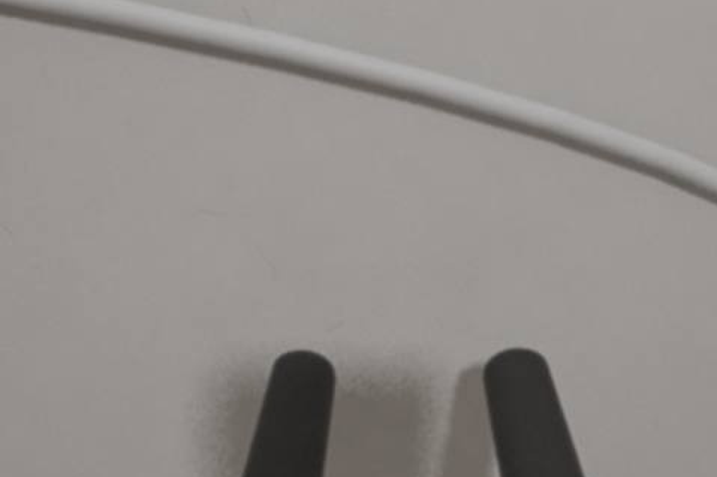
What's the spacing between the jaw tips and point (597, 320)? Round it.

2 inches

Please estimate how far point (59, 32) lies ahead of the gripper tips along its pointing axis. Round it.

1 inch

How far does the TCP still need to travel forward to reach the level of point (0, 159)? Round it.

1 inch

